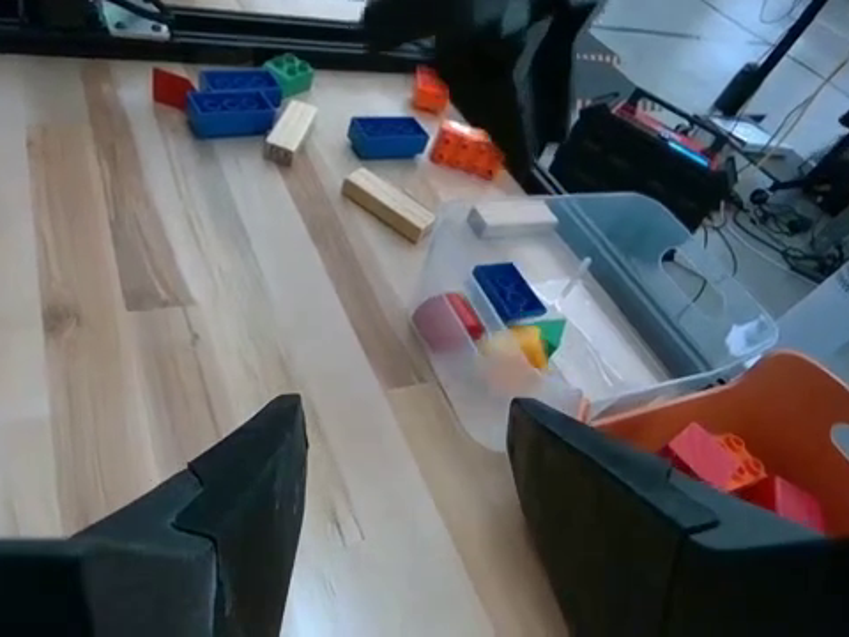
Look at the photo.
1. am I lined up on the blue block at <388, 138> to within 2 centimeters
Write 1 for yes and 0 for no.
0
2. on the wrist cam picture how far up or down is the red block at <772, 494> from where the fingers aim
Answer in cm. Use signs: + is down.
+14.7
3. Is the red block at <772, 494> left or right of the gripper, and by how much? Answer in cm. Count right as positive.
+22.2
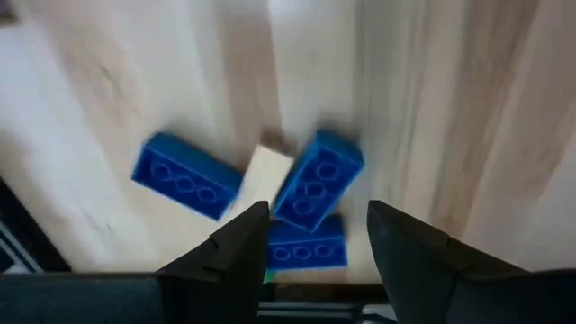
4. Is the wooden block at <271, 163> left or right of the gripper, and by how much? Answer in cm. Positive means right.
-2.3
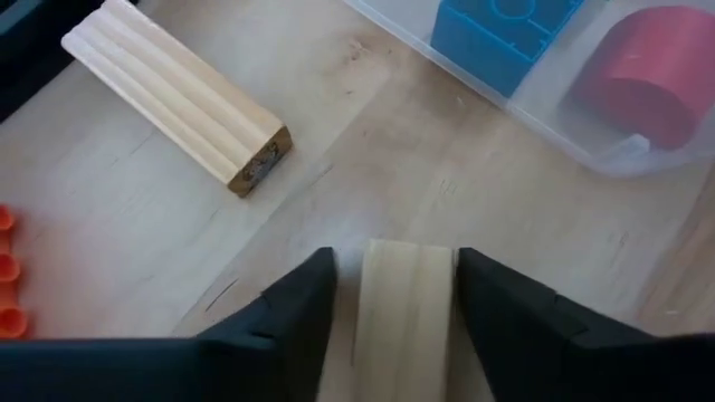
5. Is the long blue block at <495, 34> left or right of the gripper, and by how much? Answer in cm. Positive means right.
+2.8
